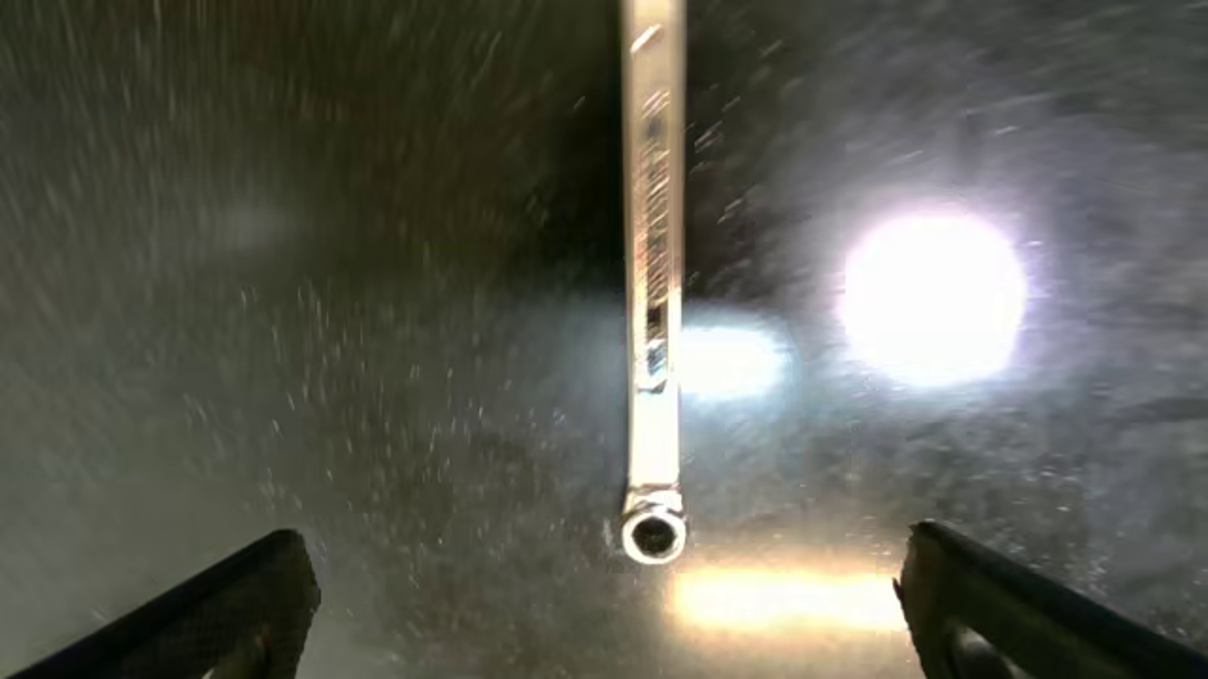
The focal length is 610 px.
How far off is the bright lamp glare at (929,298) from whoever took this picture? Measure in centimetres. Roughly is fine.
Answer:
15
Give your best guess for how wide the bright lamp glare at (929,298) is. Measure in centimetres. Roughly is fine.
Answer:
4
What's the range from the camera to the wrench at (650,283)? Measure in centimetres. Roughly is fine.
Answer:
15
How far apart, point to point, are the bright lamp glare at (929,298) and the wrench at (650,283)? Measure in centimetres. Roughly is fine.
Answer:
7
